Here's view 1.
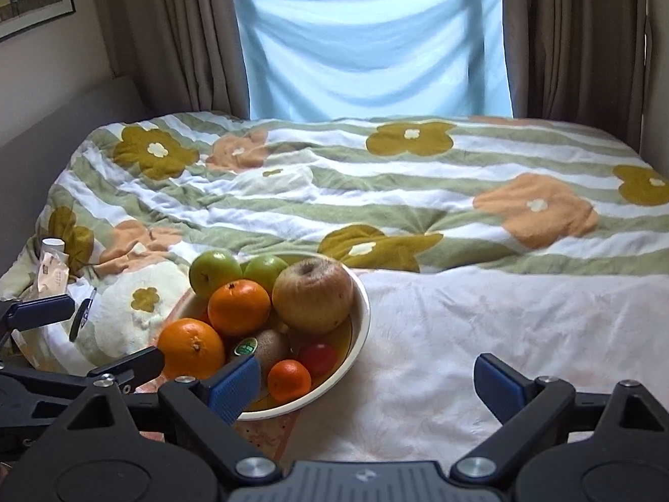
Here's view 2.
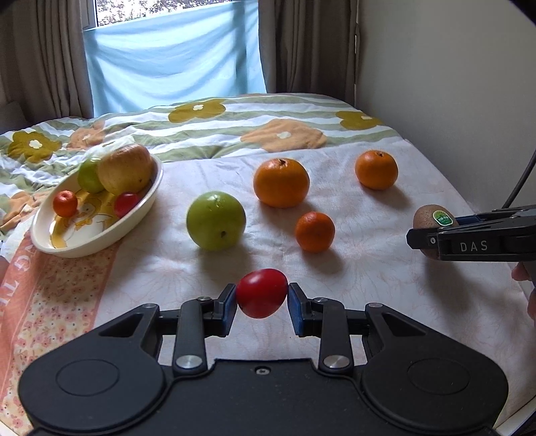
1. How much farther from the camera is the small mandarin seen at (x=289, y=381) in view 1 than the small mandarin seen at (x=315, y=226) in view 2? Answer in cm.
6.3 cm
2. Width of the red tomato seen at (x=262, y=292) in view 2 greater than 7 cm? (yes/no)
no
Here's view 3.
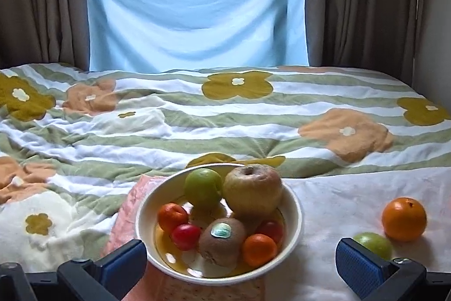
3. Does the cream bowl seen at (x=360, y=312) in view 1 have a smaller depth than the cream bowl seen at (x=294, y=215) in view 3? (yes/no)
yes
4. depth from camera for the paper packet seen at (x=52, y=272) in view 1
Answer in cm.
about 72.3 cm
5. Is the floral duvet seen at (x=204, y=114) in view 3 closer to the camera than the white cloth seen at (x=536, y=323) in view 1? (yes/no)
no
